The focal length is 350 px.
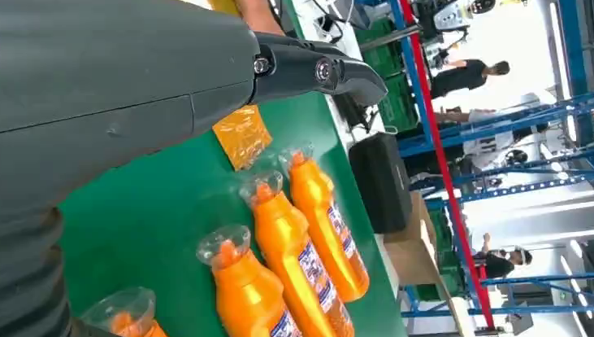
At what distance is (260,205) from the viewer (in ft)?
1.567

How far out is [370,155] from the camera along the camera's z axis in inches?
35.44

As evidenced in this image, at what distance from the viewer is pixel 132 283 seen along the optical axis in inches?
12.75

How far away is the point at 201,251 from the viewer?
15.47 inches

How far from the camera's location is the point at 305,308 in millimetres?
464

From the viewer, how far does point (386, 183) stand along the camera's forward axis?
899 millimetres

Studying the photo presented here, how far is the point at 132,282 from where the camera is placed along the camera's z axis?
1.060 feet
